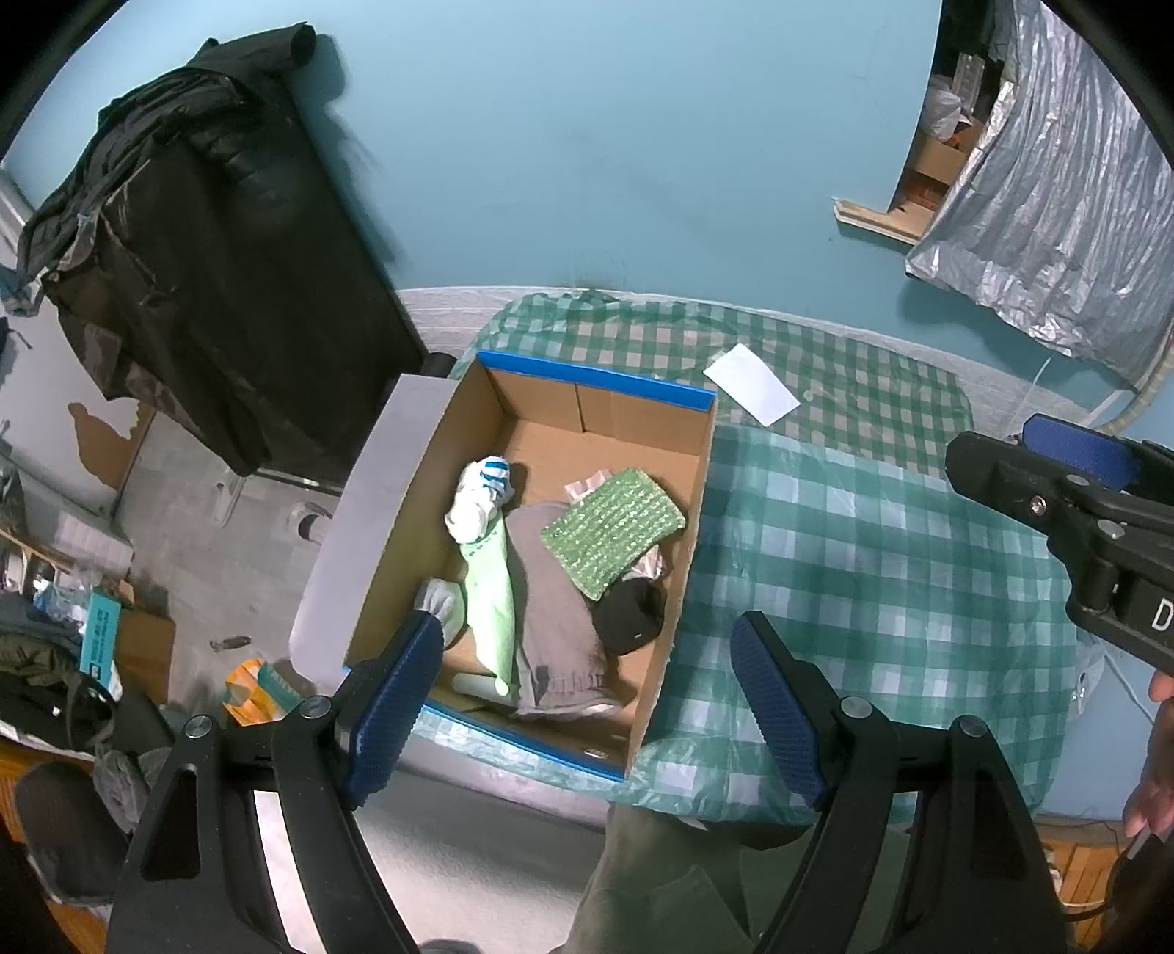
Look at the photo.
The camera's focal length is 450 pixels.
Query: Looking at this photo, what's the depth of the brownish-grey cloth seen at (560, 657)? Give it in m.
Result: 0.341 m
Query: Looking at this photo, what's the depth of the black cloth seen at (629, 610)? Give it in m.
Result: 0.339 m
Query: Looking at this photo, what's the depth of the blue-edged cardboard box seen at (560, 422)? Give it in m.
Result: 0.465 m
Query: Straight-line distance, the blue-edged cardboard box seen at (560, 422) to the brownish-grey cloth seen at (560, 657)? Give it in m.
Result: 0.239 m
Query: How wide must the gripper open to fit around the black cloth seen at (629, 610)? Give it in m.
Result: 0.059 m
